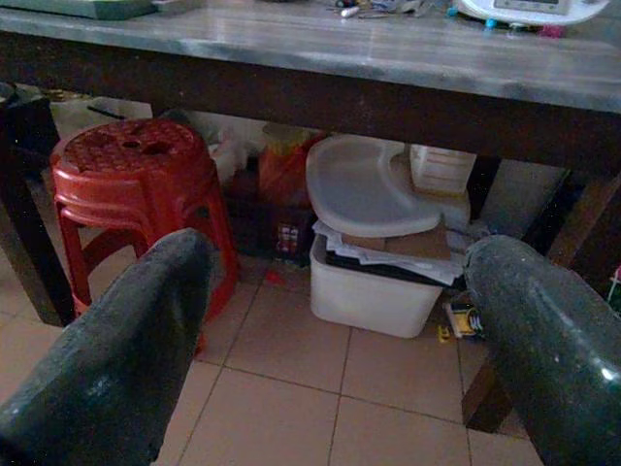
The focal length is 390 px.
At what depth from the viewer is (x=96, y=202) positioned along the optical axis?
0.660 meters

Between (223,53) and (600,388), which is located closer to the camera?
(600,388)

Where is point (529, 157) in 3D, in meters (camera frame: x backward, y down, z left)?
(-0.453, -0.082, -0.252)

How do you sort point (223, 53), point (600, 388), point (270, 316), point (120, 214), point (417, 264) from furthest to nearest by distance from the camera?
point (270, 316) → point (417, 264) → point (120, 214) → point (223, 53) → point (600, 388)

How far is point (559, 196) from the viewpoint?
1050 mm

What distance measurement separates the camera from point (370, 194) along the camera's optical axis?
95.4 cm

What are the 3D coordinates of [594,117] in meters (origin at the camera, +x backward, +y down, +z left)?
(-0.408, -0.116, -0.295)

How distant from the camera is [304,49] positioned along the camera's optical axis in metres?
0.433

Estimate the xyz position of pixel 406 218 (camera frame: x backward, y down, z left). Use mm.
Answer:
(-885, -22, -213)

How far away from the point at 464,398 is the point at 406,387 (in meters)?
0.120

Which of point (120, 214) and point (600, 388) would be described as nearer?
point (600, 388)

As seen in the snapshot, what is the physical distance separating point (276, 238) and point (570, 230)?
753 mm

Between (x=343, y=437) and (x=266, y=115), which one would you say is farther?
(x=343, y=437)

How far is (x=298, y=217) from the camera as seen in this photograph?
1073mm

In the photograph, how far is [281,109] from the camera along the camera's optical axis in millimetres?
472

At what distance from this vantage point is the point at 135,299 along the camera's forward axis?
0.068 meters

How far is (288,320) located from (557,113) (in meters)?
0.731

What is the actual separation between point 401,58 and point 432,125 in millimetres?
82

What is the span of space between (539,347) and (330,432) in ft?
2.658

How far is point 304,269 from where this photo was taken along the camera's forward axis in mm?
1108

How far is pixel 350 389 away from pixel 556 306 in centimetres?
85.3

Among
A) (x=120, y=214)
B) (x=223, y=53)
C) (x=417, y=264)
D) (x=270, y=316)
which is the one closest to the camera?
(x=223, y=53)

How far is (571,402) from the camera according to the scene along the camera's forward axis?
0.208 feet
